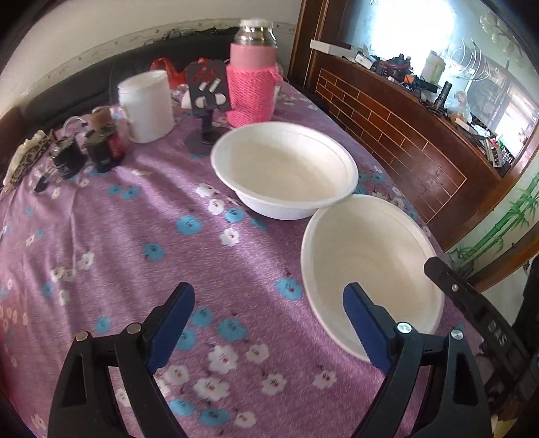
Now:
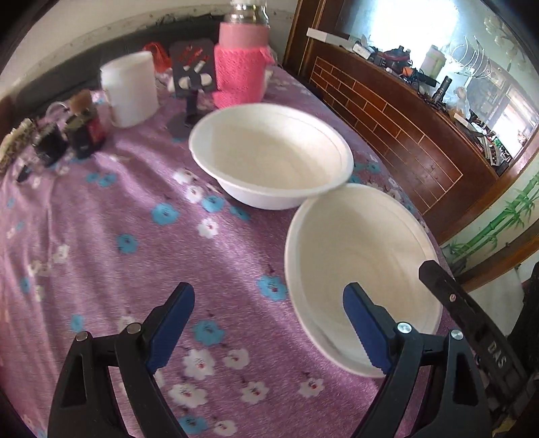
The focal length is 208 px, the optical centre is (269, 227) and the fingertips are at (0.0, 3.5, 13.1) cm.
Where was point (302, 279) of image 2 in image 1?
[316, 280]
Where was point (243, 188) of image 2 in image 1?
[260, 200]
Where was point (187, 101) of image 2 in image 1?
[203, 120]
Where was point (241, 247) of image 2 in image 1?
[261, 253]
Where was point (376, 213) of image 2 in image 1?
[381, 220]
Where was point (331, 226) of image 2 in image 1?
[340, 233]
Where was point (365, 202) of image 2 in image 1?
[370, 212]
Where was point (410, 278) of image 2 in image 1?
[414, 279]
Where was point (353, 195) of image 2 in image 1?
[359, 205]
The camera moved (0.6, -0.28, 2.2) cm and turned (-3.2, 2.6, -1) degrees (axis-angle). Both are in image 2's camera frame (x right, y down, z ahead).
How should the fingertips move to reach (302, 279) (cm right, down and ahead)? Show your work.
Match in image 1: (316, 280)
Lens distortion: too large to triangulate
Depth by eye ≈ 13.4 cm
Right of the camera = (x − centre x) × depth / focal length = (302 − 269) × 13.4 / 208 = 2.1 cm
Down from the camera = (y − centre y) × depth / focal length = (279 − 227) × 13.4 / 208 = 3.4 cm
From the fingertips = (right, down, depth) − fingertips = (2.1, 3.4, 13.4) − (0.0, 3.5, 13.1) = (2.1, -0.1, 0.3) cm
Would closing now pinch that exact spot? maybe
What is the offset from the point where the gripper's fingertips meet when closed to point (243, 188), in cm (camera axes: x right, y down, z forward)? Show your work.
Match in image 1: (260, 200)
Lens distortion: small
With the camera's turn undone = (260, 200) rotated by (3.2, -2.6, 1) degrees = (251, 188)
Shift in x = 251 − 243 = 8 px, too small to triangulate
Depth by eye ≈ 13.8 cm
Right of the camera = (x − centre x) × depth / focal length = (243 − 269) × 13.8 / 208 = -1.7 cm
Down from the camera = (y − centre y) × depth / focal length = (188 − 227) × 13.8 / 208 = -2.6 cm
From the fingertips = (right, down, depth) − fingertips = (-1.7, -2.6, 13.8) − (0.0, 3.5, 13.1) = (-1.7, -6.1, 0.7) cm
Would closing now pinch that exact spot? no
